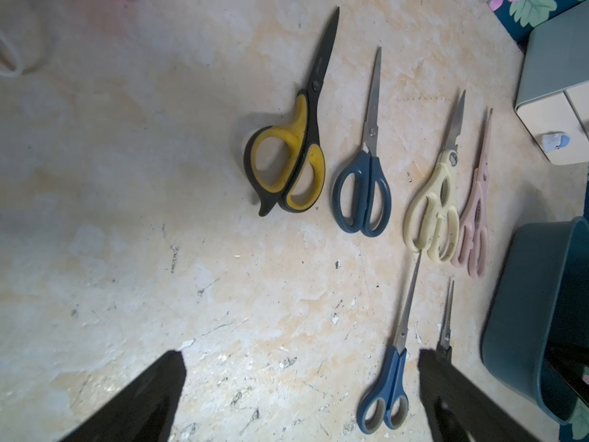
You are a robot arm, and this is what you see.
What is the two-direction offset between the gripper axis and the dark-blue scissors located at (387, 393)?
right 8.0 cm; down 16.1 cm
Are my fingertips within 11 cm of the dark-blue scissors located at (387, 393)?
no
